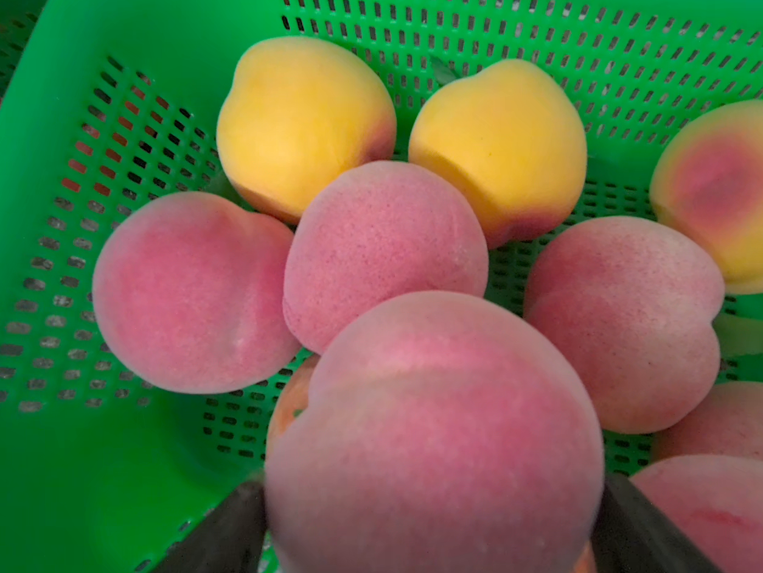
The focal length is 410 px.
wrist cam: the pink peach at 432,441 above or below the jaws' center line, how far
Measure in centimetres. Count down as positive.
-3
